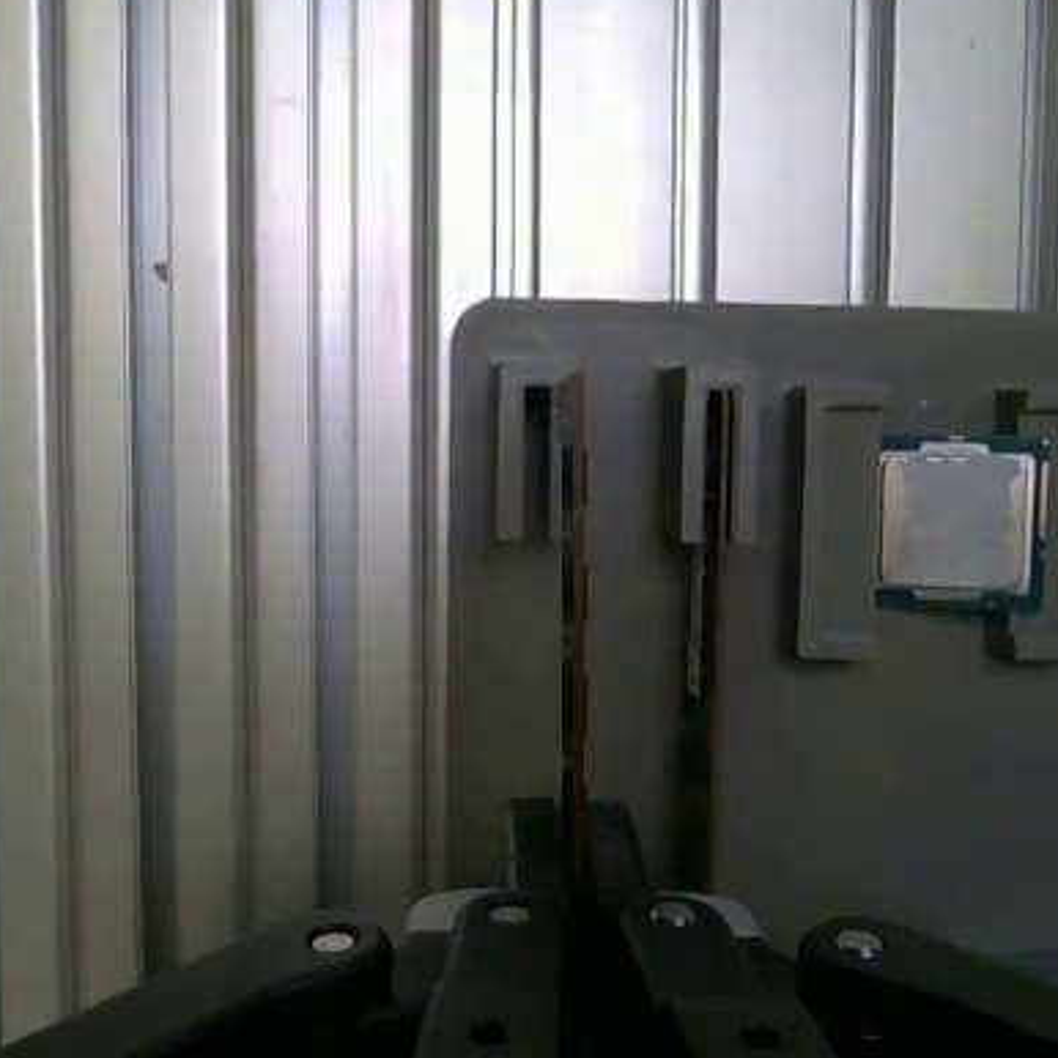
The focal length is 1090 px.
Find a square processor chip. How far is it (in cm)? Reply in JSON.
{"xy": [960, 500], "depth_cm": 22.5}
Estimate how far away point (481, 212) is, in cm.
23.4
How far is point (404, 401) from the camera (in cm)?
23.5
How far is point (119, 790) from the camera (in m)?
0.237
